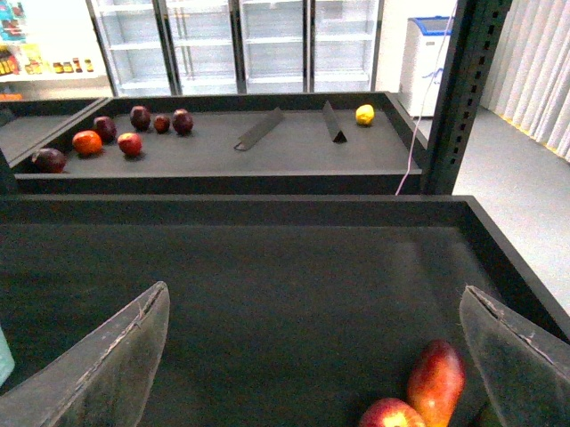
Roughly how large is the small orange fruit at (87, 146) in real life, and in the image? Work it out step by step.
Real span: about 8.0 cm
Edges: (87, 131), (87, 155)
Span in pixels = 155 - 131 = 24 px
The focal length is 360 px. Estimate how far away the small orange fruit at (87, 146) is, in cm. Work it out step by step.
Depth = focal length * real span / span in pixels = 360 * 8.0 / 24 = 120.0 cm
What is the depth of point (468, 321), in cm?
9.8
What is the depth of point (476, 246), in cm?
72.5
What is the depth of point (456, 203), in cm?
77.6
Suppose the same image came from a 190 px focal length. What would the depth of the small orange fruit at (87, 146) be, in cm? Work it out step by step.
Depth = focal length * real span / span in pixels = 190 * 8.0 / 24 = 63.3 cm
